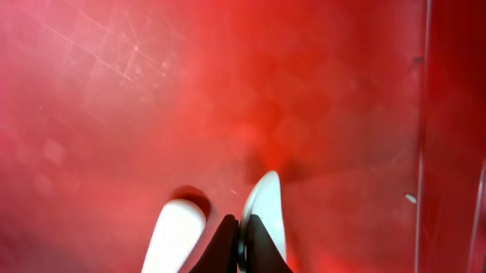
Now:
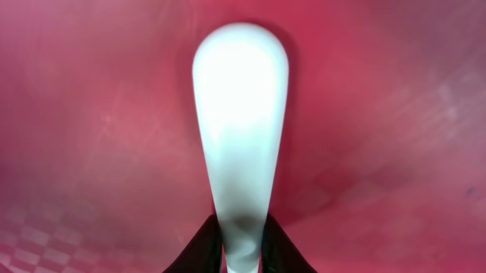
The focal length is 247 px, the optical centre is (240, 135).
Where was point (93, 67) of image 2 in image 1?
[67, 174]
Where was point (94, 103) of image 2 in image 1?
[69, 191]
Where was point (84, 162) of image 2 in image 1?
[65, 225]
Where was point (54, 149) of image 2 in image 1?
[49, 217]
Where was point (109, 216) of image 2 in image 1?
[80, 262]
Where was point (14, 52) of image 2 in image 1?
[32, 168]
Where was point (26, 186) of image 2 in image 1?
[33, 240]
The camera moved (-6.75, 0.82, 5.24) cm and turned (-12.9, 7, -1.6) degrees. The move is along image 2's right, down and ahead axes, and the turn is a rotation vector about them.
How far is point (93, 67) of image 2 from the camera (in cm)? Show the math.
Same point in image 1: (67, 174)
Lens distortion: small
Corrected for the turn = (67, 174) rotated by (12.9, -7, 1.6) degrees = (19, 113)
Parallax in x = 19 - 93 = -74 px
Pixels from centre = 19 - 240 = -221 px
Depth = (focal length × move right - pixels from centre × move ahead) / parallax = (247 × (-6.75) - (-221) × 5.24) / (-74) = (-1667.25 - (-1158.04)) / (-74) = -509.21 / (-74) = 6.9 cm
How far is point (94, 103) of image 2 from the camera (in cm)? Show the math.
Same point in image 1: (69, 191)
Lens distortion: small
Corrected for the turn = (69, 191) rotated by (12.9, -7, 1.6) degrees = (24, 132)
Parallax in x = 24 - 94 = -70 px
Pixels from centre = 24 - 240 = -216 px
Depth = (focal length × move right - pixels from centre × move ahead) / parallax = (247 × (-6.75) - (-216) × 5.24) / (-70) = (-1667.25 - (-1131.84)) / (-70) = -535.41 / (-70) = 7.6 cm
